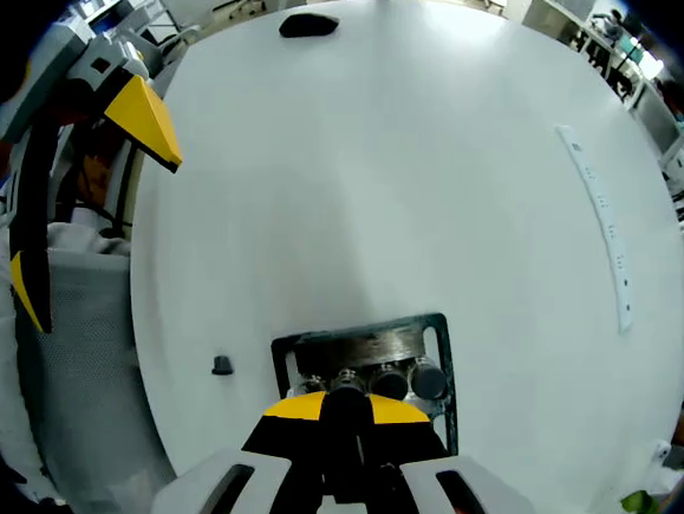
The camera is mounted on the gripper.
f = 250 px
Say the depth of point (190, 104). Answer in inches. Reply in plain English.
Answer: That's 10.5 inches.
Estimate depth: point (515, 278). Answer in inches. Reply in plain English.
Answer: It's 7.3 inches away.
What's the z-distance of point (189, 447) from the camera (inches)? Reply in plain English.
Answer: It's roughly 6.5 inches from the lens.
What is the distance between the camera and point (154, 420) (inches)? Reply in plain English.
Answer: The camera is 7.0 inches from point (154, 420).
